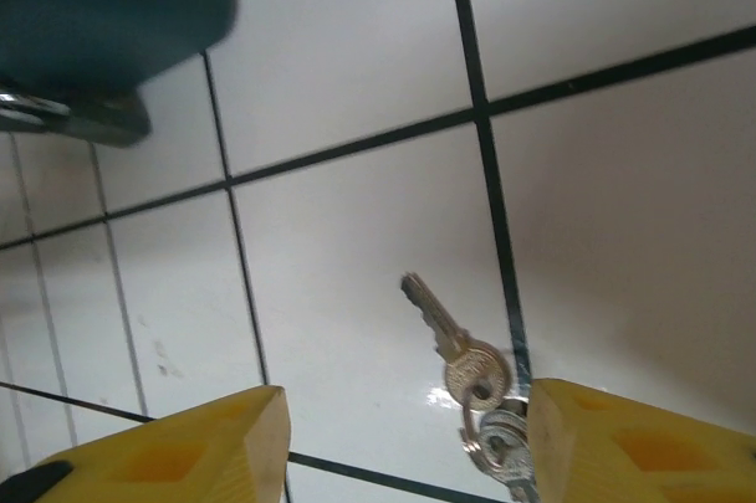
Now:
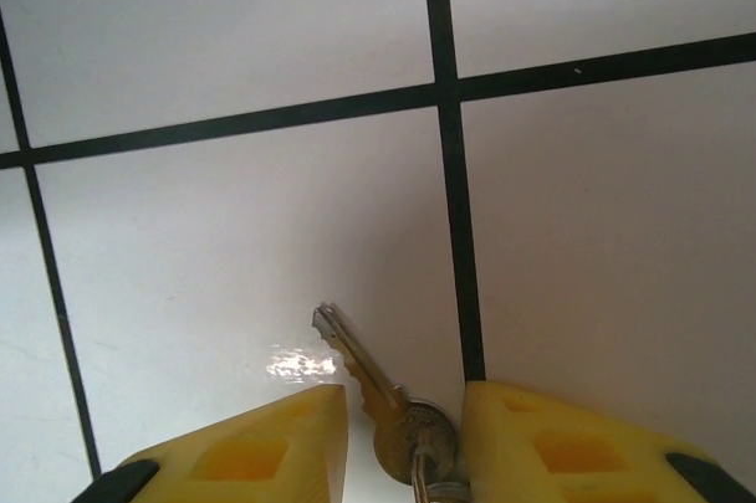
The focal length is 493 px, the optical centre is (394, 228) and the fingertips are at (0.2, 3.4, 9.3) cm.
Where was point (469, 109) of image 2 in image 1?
[497, 123]
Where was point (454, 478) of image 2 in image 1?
[507, 408]
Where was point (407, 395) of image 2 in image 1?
[468, 340]
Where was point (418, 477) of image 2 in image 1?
[475, 404]
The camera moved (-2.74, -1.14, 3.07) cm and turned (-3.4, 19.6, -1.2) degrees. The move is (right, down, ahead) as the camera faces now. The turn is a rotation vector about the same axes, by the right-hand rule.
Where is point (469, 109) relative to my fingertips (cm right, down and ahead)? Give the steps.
Match in image 1: (497, 123)
Lens distortion: small
Corrected for the turn = (497, 123) rotated by (3.4, -19.6, 1.2) degrees = (329, 94)
Shift in x = 329 - 469 = -140 px
Pixels from centre = 329 - 394 = -65 px
Depth = (focal length * move right - pixels from centre * move ahead) / shift = (493 * (-2.74) - (-65) * 3.07) / (-140) = (-1350.82 - (-199.55)) / (-140) = -1151.27 / (-140) = 8.2 cm
Right of the camera = (x - centre x) * depth / focal length = (469 - 394) * 8.2 / 493 = 1.2 cm
Down from the camera = (y - centre y) * depth / focal length = (109 - 228) * 8.2 / 493 = -2.0 cm
From the fingertips = (right, down, depth) - fingertips = (1.2, -2.0, 8.2) - (0.2, 3.4, 9.3) = (1.0, -5.4, -1.1) cm
Is that point where the fingertips would close? no
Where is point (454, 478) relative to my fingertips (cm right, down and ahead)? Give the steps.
Match in image 1: (507, 408)
Lens distortion: small
Corrected for the turn = (507, 408) rotated by (3.4, -19.6, 1.2) degrees = (332, 373)
Shift in x = 332 - 454 = -122 px
Pixels from centre = 332 - 394 = -62 px
Depth = (focal length * move right - pixels from centre * move ahead) / shift = (493 * (-2.74) - (-62) * 3.07) / (-122) = (-1350.82 - (-190.34)) / (-122) = -1160.48 / (-122) = 9.5 cm
Right of the camera = (x - centre x) * depth / focal length = (454 - 394) * 9.5 / 493 = 1.2 cm
Down from the camera = (y - centre y) * depth / focal length = (478 - 228) * 9.5 / 493 = 4.8 cm
From the fingertips = (right, down, depth) - fingertips = (1.2, 4.8, 9.5) - (0.2, 3.4, 9.3) = (1.0, 1.4, 0.2) cm
Is that point where the fingertips would close? maybe
